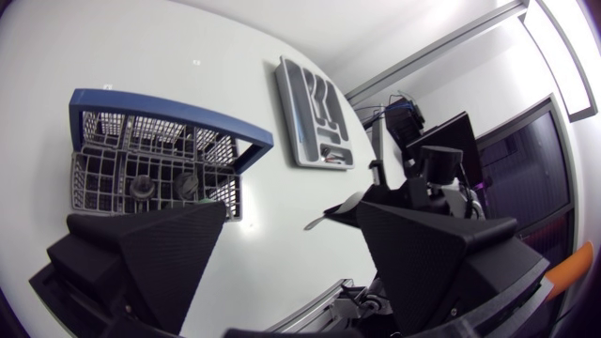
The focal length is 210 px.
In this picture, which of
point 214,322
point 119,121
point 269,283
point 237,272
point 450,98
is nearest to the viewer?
point 119,121

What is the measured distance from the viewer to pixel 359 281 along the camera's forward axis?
1.814 feet

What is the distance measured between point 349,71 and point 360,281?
1.091 m

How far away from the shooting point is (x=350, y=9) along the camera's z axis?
718 mm

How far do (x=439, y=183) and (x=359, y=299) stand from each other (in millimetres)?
319

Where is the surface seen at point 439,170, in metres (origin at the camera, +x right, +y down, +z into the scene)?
(0.209, 0.024, 0.250)

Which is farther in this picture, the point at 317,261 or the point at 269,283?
the point at 317,261

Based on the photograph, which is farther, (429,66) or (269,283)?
(429,66)

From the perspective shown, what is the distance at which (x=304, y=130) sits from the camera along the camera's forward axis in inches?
24.81

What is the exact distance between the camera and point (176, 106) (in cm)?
15.0

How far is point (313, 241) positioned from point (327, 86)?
1.793 ft

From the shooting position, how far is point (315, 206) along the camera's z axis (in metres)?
0.552

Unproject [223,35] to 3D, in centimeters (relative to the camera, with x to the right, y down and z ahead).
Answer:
(-21.1, -36.3, 55.8)

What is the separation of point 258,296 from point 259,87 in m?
0.521

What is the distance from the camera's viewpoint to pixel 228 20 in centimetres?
60.7

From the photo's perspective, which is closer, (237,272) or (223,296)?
(223,296)

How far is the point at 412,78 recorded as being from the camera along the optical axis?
4.685 ft

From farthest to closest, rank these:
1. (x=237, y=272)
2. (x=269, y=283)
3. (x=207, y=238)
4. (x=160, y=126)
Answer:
(x=269, y=283), (x=237, y=272), (x=160, y=126), (x=207, y=238)

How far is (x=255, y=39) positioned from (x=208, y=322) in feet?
2.625

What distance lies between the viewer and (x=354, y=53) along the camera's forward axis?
1019 millimetres

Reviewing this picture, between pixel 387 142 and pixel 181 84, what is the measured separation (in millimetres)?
1181

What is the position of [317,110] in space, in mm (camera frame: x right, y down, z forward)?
(93, -154, 748)

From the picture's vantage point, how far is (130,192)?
16.8cm
